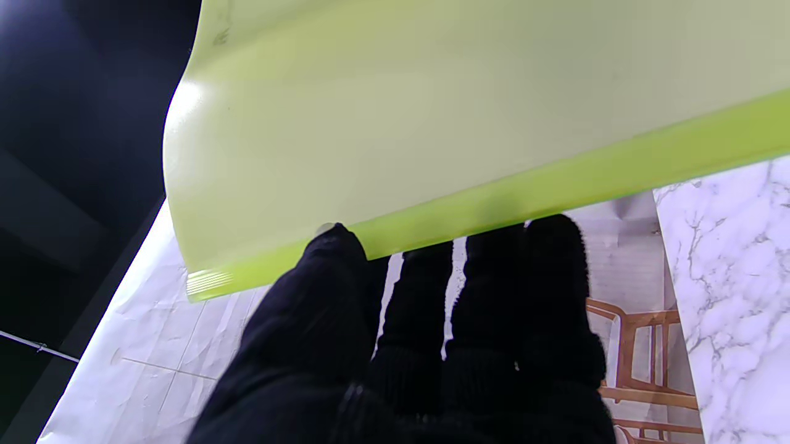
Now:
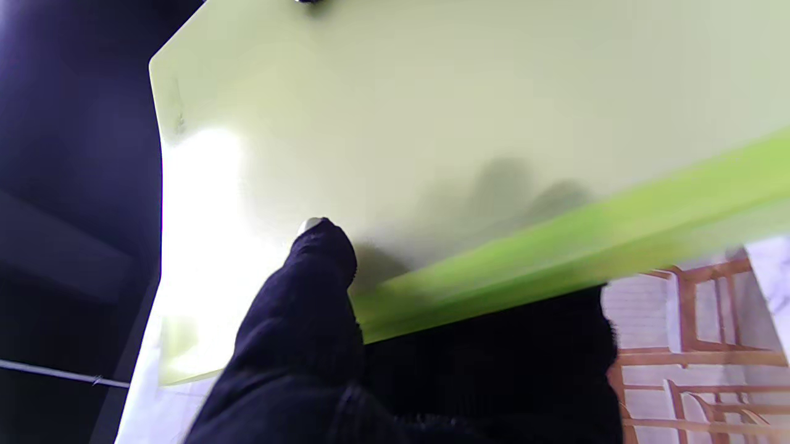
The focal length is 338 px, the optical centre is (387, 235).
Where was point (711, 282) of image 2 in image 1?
[649, 328]
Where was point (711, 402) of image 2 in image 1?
[636, 436]
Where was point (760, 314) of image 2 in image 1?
[685, 362]
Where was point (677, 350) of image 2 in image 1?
[613, 385]
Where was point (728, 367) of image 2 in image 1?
[654, 406]
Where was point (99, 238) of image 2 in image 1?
[77, 203]
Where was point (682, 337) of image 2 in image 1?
[619, 374]
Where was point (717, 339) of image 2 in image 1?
[648, 379]
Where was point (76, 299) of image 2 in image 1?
[39, 260]
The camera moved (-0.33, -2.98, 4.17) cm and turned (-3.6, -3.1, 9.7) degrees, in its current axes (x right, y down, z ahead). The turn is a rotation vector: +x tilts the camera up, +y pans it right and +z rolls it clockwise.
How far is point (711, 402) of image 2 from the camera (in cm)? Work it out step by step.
In image 1: (636, 436)
Lens distortion: small
Without the rotation = (636, 436) rotated by (3.6, 3.1, -9.7) degrees = (686, 370)
Parallax in y = 370 − 402 = -32 px
Pixels from centre = 370 − 235 = 135 px
Depth = (focal length × move down − pixels from centre × move ahead) / parallax = (338 × (-2.98) − 135 × 4.17) / (-32) = (-1007.24 − 562.95) / (-32) = -1570.19 / (-32) = 49.1 cm
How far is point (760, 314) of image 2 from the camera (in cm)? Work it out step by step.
In image 1: (685, 362)
Lens distortion: too large to triangulate
Depth ≈ 47.2 cm
